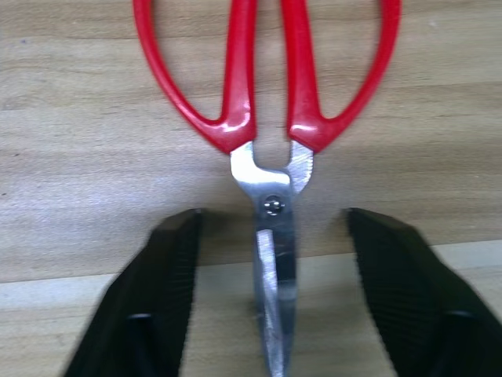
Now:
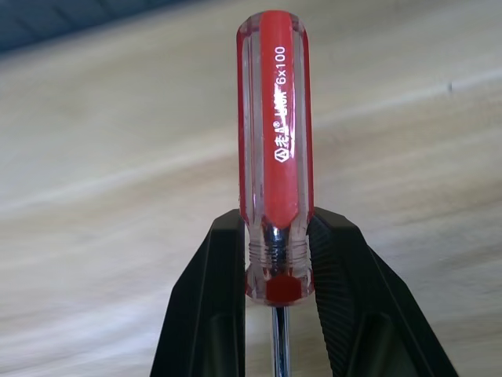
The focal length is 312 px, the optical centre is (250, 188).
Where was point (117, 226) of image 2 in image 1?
out of view
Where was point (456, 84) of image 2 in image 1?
out of view
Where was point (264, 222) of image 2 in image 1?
moved
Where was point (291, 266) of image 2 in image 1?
moved
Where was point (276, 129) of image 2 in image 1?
out of view
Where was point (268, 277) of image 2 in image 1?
moved
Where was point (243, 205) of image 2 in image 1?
moved
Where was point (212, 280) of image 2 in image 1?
on the gripper
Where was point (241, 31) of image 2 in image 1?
out of view
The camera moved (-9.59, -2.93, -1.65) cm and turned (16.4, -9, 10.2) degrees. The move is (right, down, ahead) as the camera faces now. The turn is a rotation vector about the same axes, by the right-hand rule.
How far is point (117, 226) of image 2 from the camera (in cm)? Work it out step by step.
In image 1: out of view, so can't triangulate
Estimated depth ≈ 17.4 cm
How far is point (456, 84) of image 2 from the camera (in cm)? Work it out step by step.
In image 1: out of view, so can't triangulate
Estimated depth ≈ 17.7 cm
